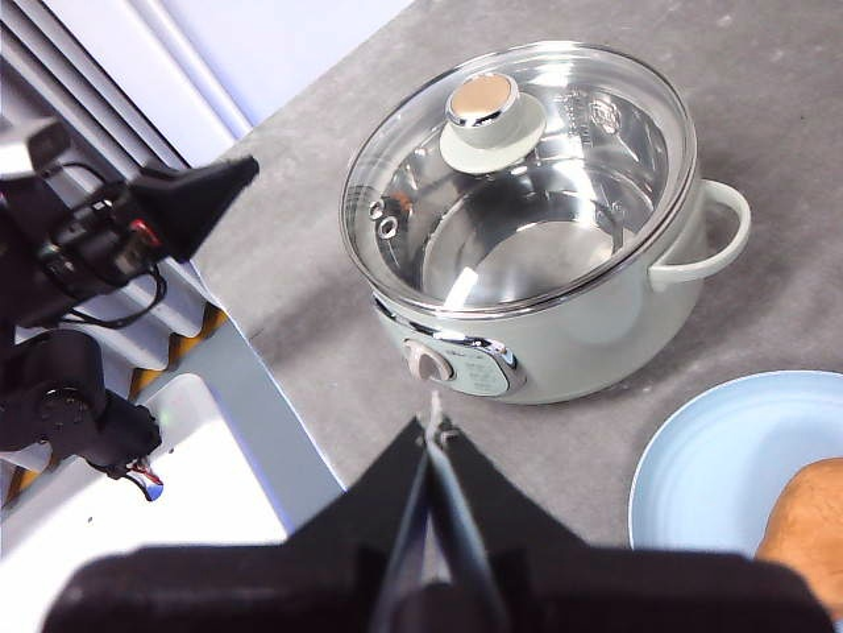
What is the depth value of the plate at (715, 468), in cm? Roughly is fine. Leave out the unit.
37
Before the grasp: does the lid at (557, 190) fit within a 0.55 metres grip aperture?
Yes.
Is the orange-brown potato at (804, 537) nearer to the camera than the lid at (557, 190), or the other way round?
orange-brown potato
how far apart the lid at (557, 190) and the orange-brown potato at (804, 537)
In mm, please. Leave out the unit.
298
